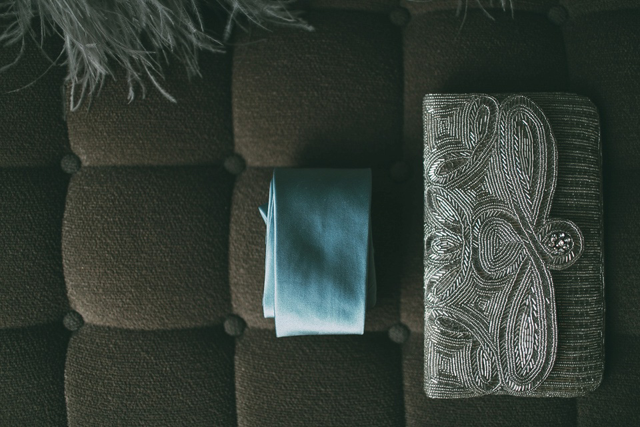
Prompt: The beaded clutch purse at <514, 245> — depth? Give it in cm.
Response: Roughly 40.7 cm from the viewpoint.

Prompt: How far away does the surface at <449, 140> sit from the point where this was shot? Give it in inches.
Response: Approximately 16.1 in.

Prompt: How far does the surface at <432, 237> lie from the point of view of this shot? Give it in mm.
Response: 412 mm from the camera.

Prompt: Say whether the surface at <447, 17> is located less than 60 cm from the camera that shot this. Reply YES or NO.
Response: YES

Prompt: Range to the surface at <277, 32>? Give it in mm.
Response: Looks like 448 mm.

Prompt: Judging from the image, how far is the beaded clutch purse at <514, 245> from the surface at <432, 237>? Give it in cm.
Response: Close to 6.1 cm.

